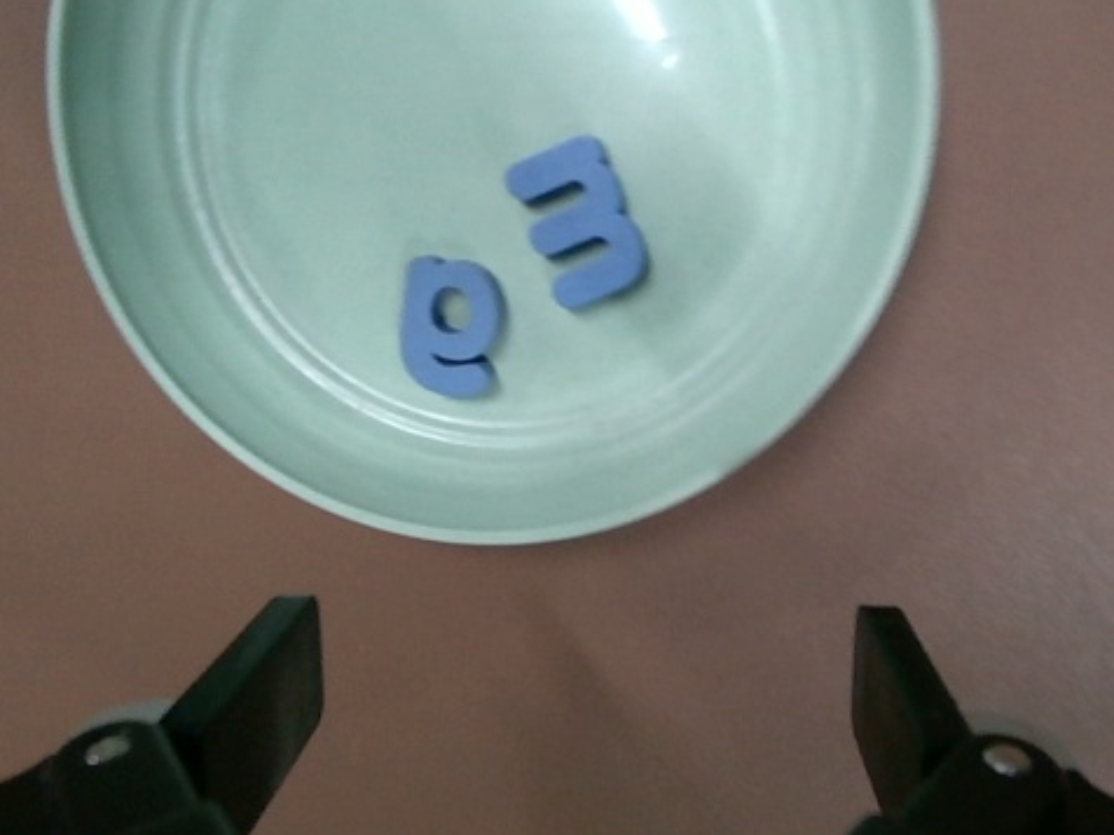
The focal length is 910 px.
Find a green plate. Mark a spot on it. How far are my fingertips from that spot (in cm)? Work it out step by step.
Where the fingertips would meet: at (589, 649), depth ≈ 16.4 cm
Green plate: at (361, 17), depth ≈ 22.0 cm
Forward = object depth - fingertip depth = 22.0 - 16.4 = 5.6 cm
Right of the fingertips ≈ -5.9 cm
Down from the fingertips ≈ -13.3 cm
Straight-line distance = sqrt(forward^2 + right^2 + down^2) = sqrt(5.6^2 + (-5.9)^2 + (-13.3)^2) = 15.6 cm
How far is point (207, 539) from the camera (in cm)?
24.8
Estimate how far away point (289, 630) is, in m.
0.137
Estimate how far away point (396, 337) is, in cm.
22.8
